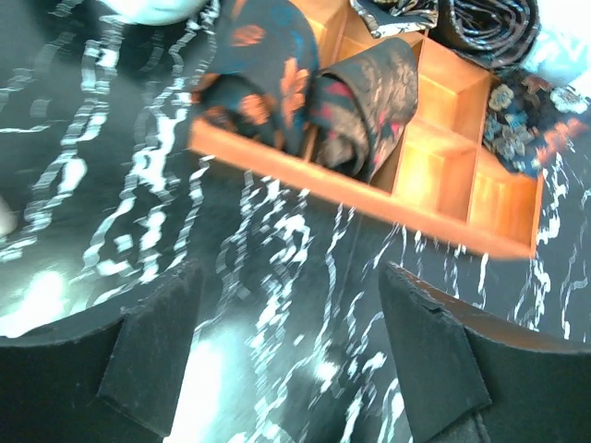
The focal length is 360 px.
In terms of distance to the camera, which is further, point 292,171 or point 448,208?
point 448,208

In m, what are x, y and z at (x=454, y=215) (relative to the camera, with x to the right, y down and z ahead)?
(0.155, -0.009, 0.352)

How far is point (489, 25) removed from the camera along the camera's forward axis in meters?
0.357

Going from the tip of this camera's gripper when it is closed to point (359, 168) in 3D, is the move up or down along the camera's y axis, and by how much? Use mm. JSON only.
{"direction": "up", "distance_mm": 66}

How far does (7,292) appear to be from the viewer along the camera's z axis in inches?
9.87

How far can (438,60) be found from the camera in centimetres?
36.9

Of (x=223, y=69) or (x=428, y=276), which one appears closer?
(x=223, y=69)

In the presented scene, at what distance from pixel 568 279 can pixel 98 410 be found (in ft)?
1.735

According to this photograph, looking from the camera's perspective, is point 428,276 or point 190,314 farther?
point 428,276

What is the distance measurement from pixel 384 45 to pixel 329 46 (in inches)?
3.14

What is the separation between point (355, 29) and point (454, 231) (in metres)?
0.223

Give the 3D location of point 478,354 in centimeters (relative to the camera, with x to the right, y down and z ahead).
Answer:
(3.7, 2.6, 7.3)

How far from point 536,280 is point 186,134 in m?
0.421

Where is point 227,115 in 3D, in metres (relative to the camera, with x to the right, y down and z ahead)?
(-0.048, -0.075, 0.247)

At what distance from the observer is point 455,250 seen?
387 mm

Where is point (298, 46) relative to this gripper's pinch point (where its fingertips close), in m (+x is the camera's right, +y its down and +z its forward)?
(0.003, -0.140, 0.093)

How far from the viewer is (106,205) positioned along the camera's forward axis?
27.9 centimetres

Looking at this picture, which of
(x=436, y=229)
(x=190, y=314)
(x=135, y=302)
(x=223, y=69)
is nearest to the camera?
(x=135, y=302)

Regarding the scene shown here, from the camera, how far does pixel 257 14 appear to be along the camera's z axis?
0.231 meters

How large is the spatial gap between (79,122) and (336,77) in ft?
0.661

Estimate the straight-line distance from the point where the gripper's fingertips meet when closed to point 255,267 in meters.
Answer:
0.167

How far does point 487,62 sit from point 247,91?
26.1 cm

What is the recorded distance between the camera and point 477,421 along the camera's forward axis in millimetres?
73

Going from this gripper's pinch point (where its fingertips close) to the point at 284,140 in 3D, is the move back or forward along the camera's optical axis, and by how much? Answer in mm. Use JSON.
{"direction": "forward", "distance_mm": 122}

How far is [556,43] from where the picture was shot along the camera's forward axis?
1.130 ft

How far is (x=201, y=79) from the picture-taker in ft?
0.768

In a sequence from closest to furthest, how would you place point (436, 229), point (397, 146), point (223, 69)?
point (223, 69) → point (397, 146) → point (436, 229)
